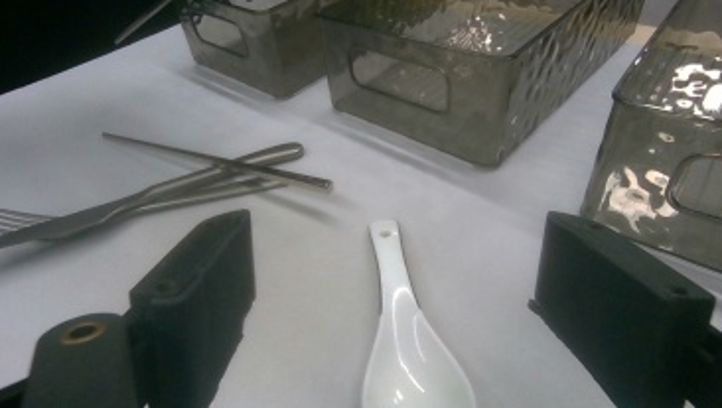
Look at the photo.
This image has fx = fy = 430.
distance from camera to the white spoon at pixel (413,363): 19 cm
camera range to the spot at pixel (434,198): 27 cm
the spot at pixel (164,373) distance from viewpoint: 7 cm
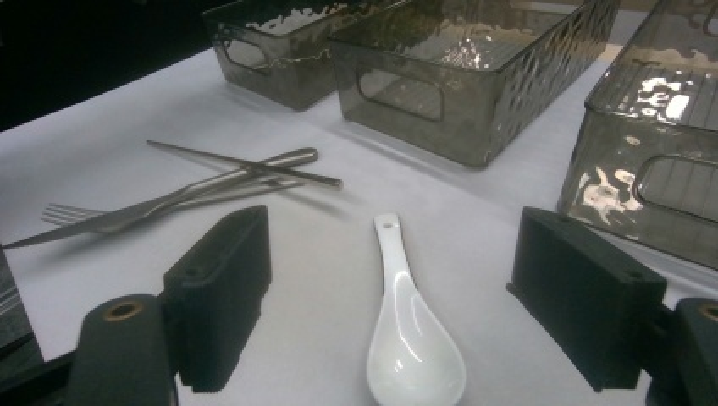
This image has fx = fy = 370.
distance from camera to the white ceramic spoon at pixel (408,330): 19 cm
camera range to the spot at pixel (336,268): 23 cm
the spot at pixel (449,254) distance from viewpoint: 22 cm
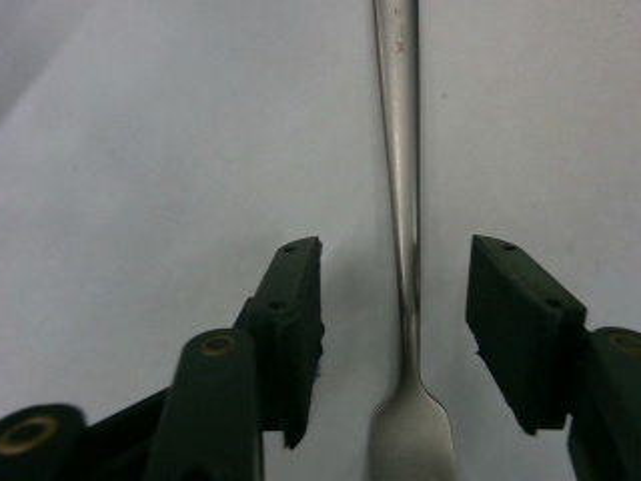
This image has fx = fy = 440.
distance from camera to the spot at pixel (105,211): 13 cm
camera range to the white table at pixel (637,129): 12 cm
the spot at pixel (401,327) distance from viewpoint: 12 cm
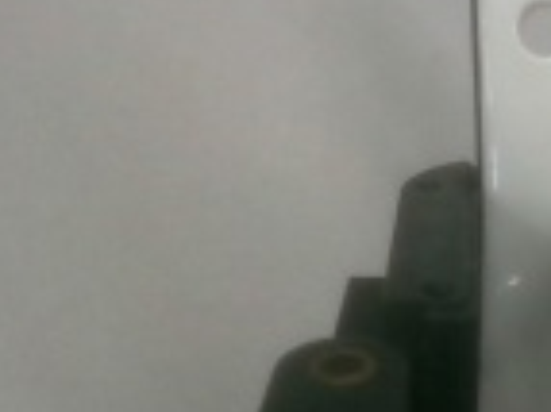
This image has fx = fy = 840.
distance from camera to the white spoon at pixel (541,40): 8 cm
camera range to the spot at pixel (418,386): 7 cm
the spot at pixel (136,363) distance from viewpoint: 17 cm
